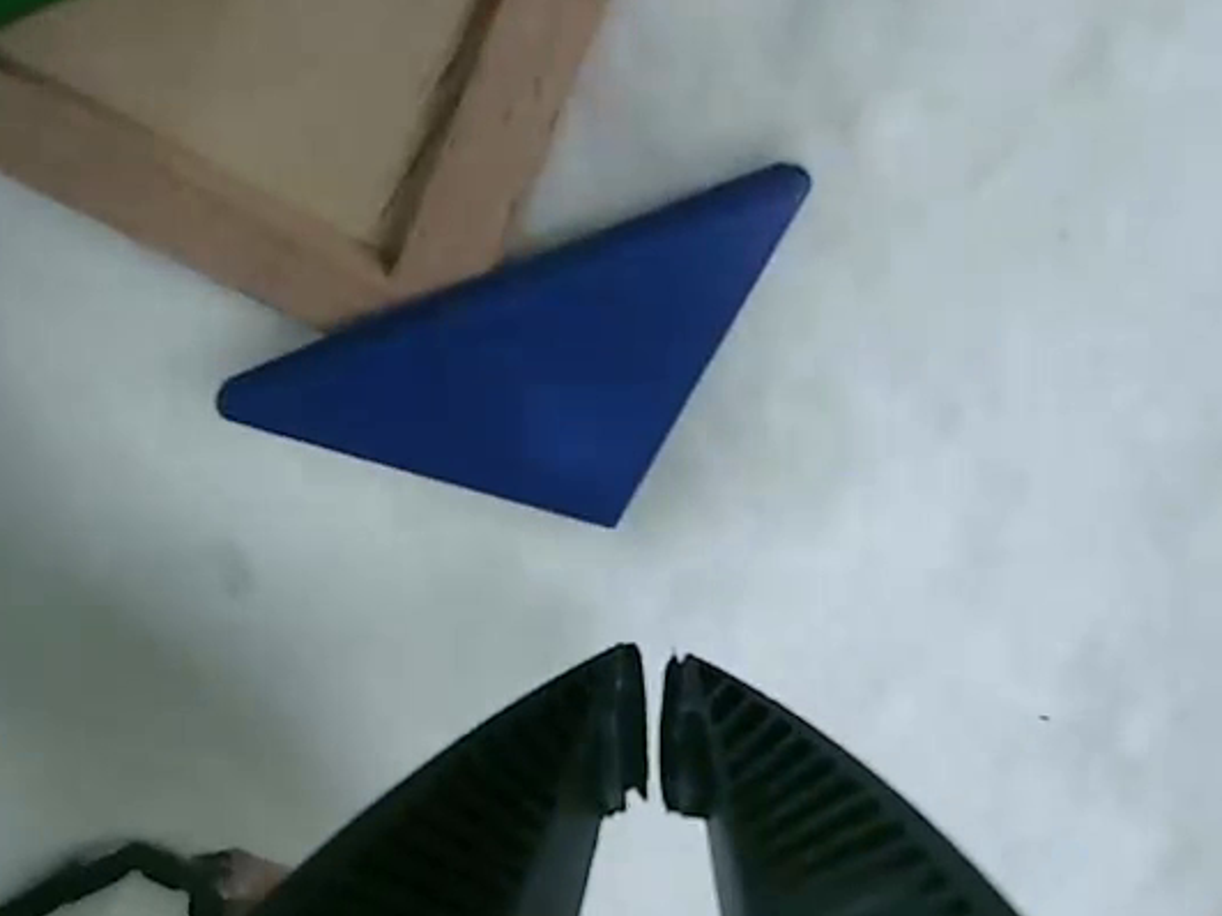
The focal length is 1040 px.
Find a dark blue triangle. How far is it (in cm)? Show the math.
Location: (535, 383)
Edge pixels: (504, 267), (600, 523)
Apparent size = √((600 − 504)² + (523 − 267)²) = 273 px
True size ≈ 3.9 cm
Distance from the camera = focal length × true size ÷ apparent size = 1040 × 3.9 ÷ 273 = 14.9 cm
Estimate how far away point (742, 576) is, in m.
0.164
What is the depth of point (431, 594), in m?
0.164
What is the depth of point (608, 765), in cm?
12.3
